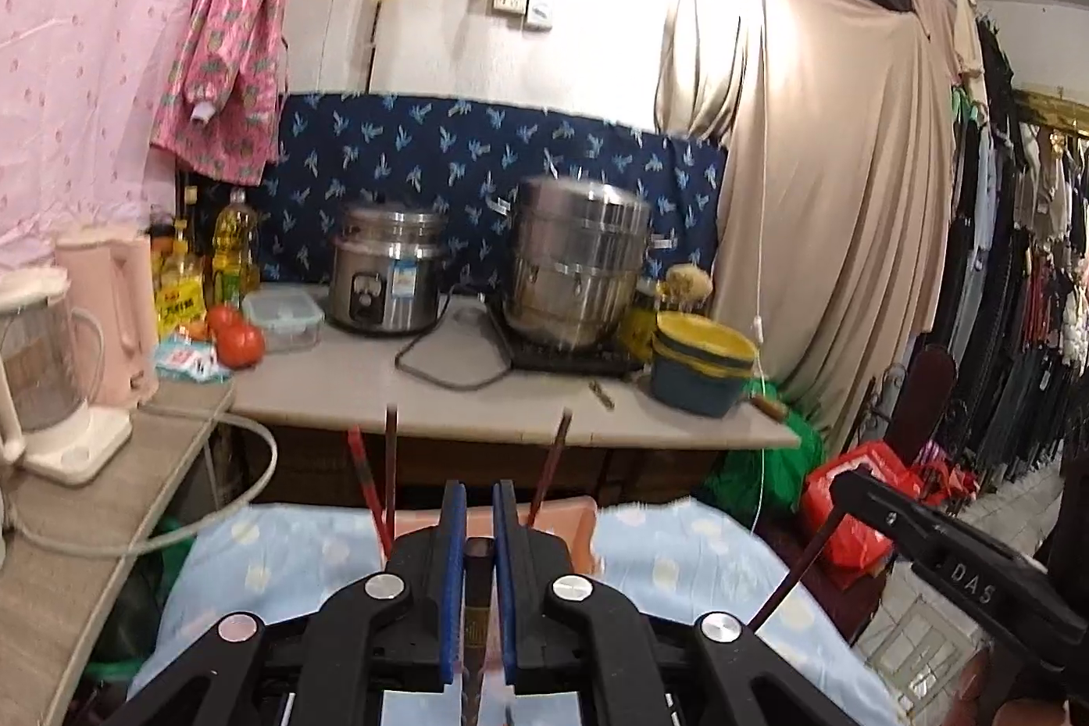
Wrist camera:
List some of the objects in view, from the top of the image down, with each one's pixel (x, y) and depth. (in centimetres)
1. silver rice cooker: [389, 257], 89.8 cm
2. cooking oil bottle: [181, 264], 76.7 cm
3. cooking oil bottle: [235, 268], 90.2 cm
4. pink electric kettle: [108, 268], 46.1 cm
5. clear plastic container: [287, 317], 83.8 cm
6. red tomato: [219, 317], 79.2 cm
7. red tomato: [241, 345], 75.1 cm

